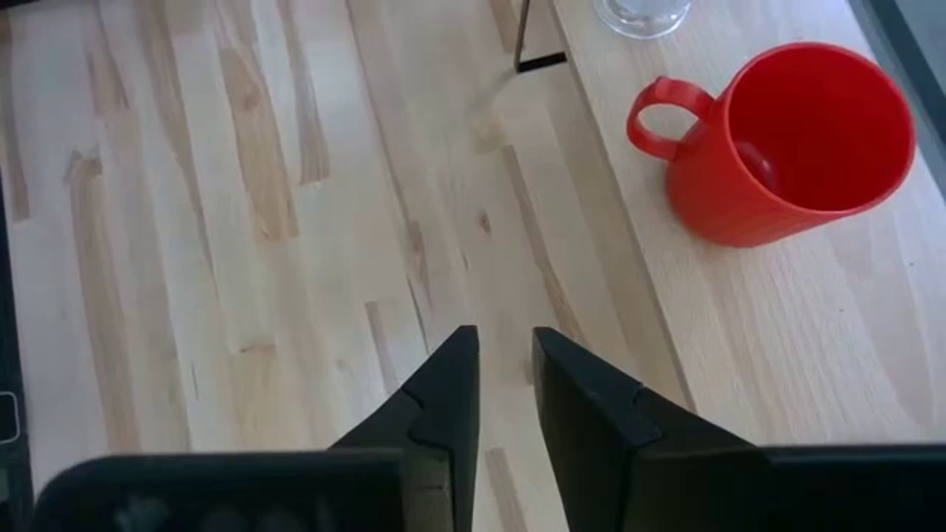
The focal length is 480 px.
**After turning this image 90 degrees to the right, is the handle in the top or bottom half?**
Bottom

**Would turning the camera left swing it away from or toward the handle?**
Away from

**Which side of the red mug is its far side from the gripper, right or left, as the camera sees it?**
Right

**Pulling the red mug to centre it in the picture: is the leading edge its right or left side?**
Left

